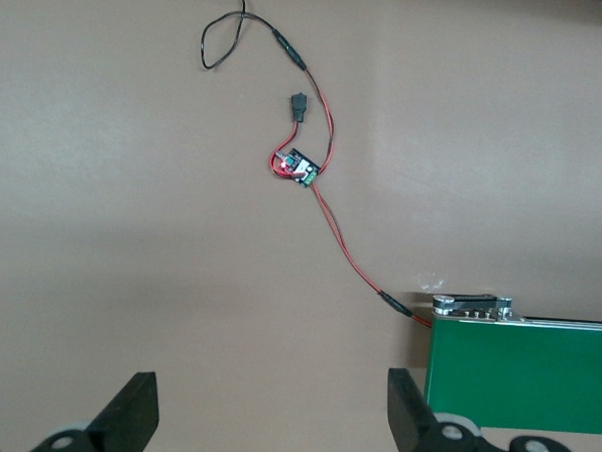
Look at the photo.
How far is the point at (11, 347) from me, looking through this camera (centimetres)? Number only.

56.9

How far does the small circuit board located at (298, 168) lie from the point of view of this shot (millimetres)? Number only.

552

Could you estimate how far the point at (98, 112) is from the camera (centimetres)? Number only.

54.5

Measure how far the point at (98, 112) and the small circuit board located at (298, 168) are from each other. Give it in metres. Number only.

0.292

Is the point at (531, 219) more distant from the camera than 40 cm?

Yes.

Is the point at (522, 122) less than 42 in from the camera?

Yes.

